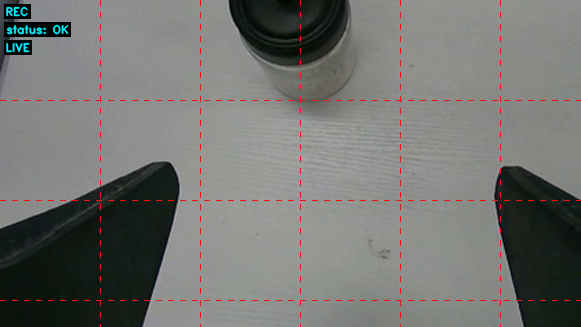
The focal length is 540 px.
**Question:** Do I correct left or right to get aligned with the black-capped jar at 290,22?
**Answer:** Left.

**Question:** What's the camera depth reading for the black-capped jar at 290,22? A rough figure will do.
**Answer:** Around 27 cm.

